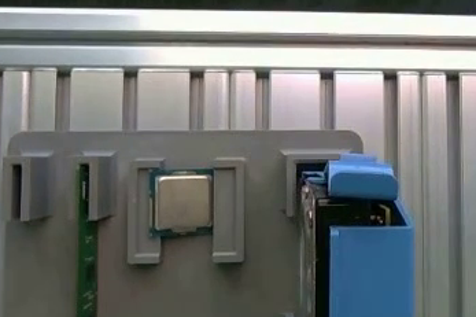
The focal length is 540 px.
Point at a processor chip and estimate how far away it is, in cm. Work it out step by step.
Location: (179, 203)
Edges: (183, 173), (183, 233)
Apparent size = 233 - 173 = 60 px
Physical size: about 3.4 cm
Depth = focal length * physical size / apparent size = 540 * 3.4 / 60 = 30.6 cm
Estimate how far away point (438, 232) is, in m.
0.334
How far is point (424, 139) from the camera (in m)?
0.339
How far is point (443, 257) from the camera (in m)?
0.332
